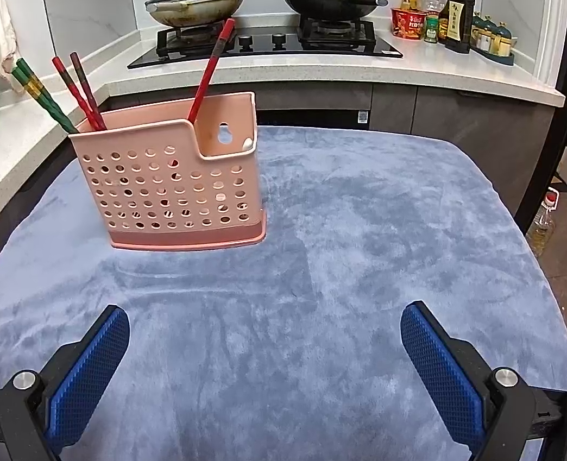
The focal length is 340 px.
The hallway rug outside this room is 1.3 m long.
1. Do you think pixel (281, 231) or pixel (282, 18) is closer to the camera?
pixel (281, 231)
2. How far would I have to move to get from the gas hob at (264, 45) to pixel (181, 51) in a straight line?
10 inches
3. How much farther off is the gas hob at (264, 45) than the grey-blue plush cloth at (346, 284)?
21 inches
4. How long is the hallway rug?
1.3 m
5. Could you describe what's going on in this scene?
This is a kitchen seen from a gripper, whose two blue-padded fingers reach in from the bottom corners. In front of it is a surface with a blue-grey covering, where a pink basket holds some red and green sticks. Behind that, a pale counter has a black stove with pans on it and some bottles to the right.
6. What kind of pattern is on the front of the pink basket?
Rows of small round holes
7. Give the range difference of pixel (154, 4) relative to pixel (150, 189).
18 inches
